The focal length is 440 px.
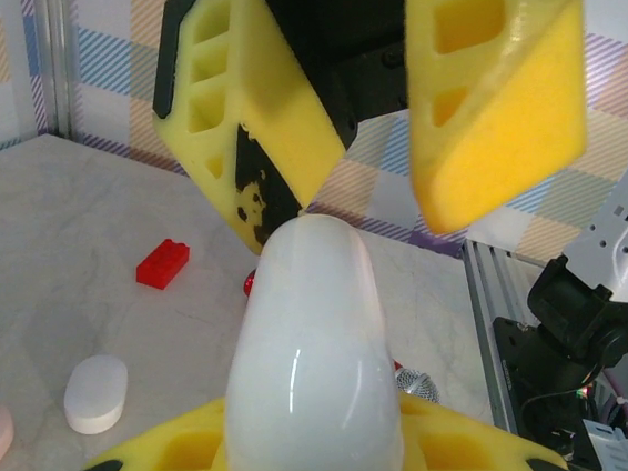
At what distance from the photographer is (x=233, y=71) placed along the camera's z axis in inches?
3.54

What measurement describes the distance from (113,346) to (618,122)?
714 mm

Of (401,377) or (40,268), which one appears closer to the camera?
(401,377)

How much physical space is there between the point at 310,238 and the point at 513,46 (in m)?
0.042

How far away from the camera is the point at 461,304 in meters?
0.571

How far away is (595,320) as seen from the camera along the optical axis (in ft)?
1.200

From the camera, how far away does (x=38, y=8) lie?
0.671 metres

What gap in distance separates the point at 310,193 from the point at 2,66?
0.741m

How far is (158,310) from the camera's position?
1.435ft

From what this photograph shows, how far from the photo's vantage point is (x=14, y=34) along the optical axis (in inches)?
25.68

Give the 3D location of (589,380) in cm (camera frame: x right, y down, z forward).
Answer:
(26.6, 14.0, 40.9)

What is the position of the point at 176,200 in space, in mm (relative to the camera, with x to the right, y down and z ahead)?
(-198, -50, 634)

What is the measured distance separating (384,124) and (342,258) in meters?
0.646

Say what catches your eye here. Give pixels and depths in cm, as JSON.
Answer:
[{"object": "white pebble-shaped charging case", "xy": [314, 370], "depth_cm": 5.3}, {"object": "small white oval case", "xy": [94, 393], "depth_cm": 31.5}, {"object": "red brick", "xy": [162, 262], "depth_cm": 47.1}]

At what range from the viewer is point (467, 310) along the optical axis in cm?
56.2

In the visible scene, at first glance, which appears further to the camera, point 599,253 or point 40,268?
point 40,268

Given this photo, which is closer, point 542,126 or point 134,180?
point 542,126

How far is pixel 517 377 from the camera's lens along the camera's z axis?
0.453m
